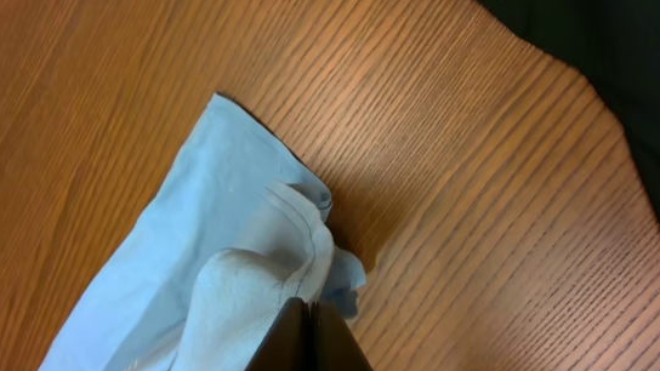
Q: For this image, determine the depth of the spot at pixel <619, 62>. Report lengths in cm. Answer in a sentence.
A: From the lens, the spot at pixel <619, 62> is about 26.3 centimetres away.
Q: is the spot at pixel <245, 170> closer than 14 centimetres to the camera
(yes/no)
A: no
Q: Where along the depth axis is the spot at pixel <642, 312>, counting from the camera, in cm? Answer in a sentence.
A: Measured from the camera, the spot at pixel <642, 312> is 28.1 centimetres away.
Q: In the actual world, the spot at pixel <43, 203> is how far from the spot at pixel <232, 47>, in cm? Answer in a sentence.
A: The spot at pixel <232, 47> lies at a distance from the spot at pixel <43, 203> of about 26.6 centimetres.
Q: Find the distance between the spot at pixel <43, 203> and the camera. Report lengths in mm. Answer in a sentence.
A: In camera coordinates, the spot at pixel <43, 203> has a depth of 396 millimetres.
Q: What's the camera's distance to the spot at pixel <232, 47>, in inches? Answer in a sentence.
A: The camera is separated from the spot at pixel <232, 47> by 13.0 inches.
